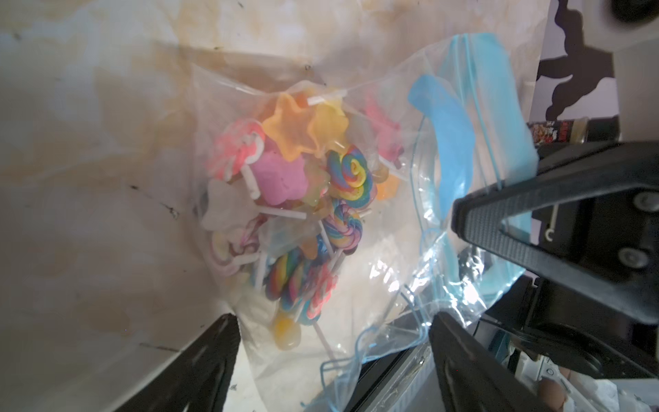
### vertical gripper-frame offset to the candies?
up 2.1 in

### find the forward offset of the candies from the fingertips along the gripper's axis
0.9 in

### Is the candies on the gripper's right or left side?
left

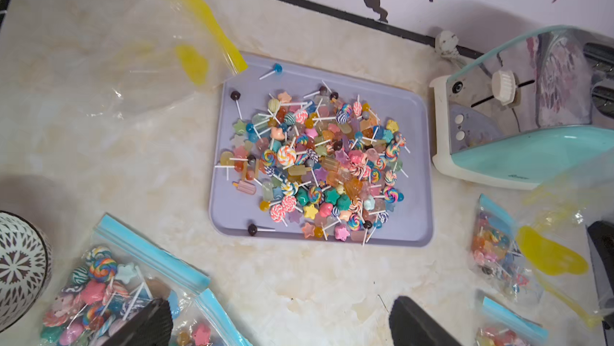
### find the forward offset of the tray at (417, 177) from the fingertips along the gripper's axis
12.8 in

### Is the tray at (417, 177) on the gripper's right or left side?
right

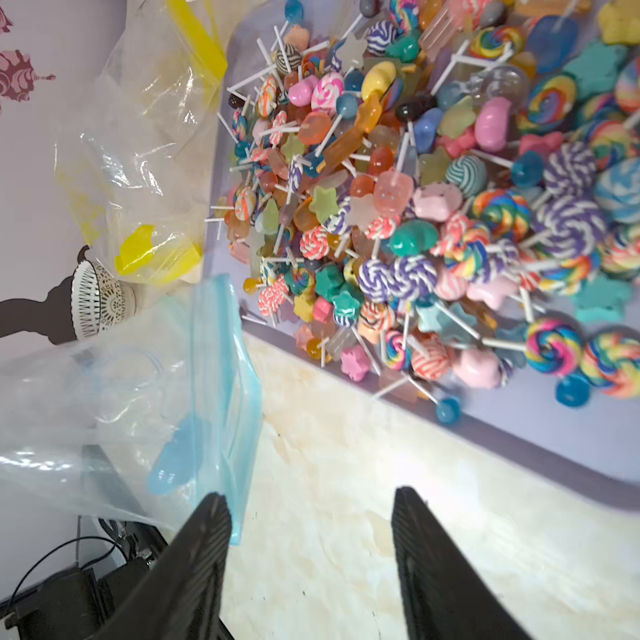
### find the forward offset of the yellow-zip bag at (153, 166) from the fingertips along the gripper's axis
14.6 in

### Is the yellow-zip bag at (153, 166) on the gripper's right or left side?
left

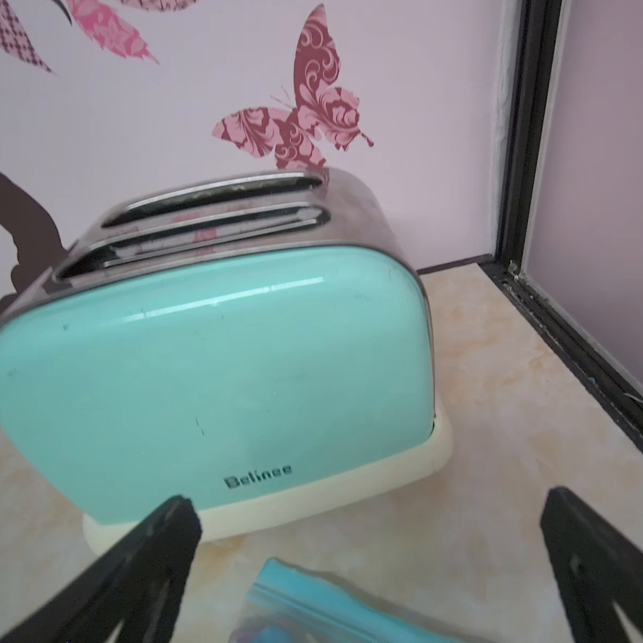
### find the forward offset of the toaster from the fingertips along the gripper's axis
3.8 in

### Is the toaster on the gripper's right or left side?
left

